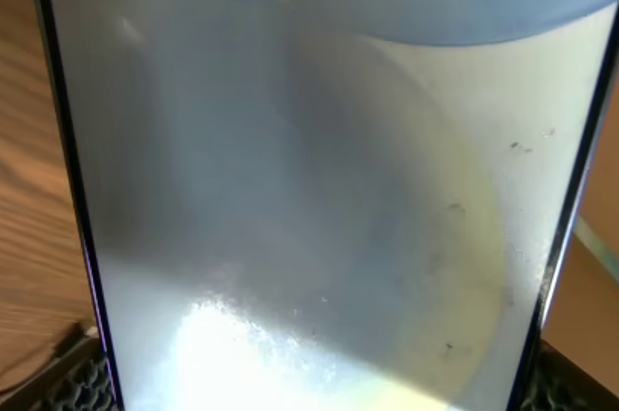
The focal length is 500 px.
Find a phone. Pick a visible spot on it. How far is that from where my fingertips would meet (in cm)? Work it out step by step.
Where the fingertips would meet: pixel (290, 369), depth ≈ 9.5 cm
Phone: pixel (330, 76), depth ≈ 6.5 cm
Ahead = object depth - fingertip depth = 6.5 - 9.5 = -3.0 cm
Right of the fingertips ≈ 0.5 cm
Down from the fingertips ≈ -4.9 cm
Total distance = sqrt(ahead^2 + right^2 + down^2) = sqrt((-3.0)^2 + 0.5^2 + (-4.9)^2) = 5.8 cm
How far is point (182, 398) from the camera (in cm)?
8.9
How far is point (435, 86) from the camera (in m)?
0.065
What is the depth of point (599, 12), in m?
0.060
